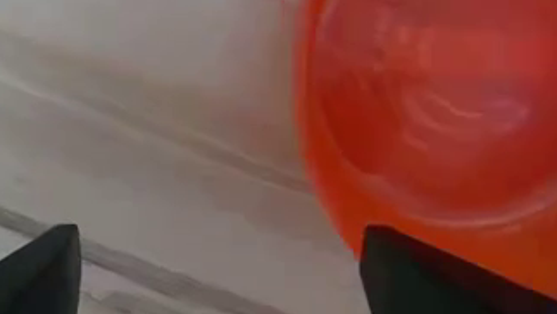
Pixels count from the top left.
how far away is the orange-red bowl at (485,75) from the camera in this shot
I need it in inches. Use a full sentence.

Seen from the camera, the orange-red bowl at (485,75) lies at a depth of 6.2 inches.

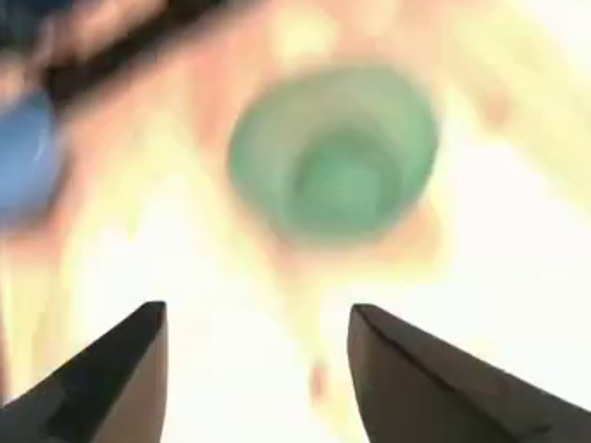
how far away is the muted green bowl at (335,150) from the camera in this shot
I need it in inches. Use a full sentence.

Seen from the camera, the muted green bowl at (335,150) lies at a depth of 20.2 inches.

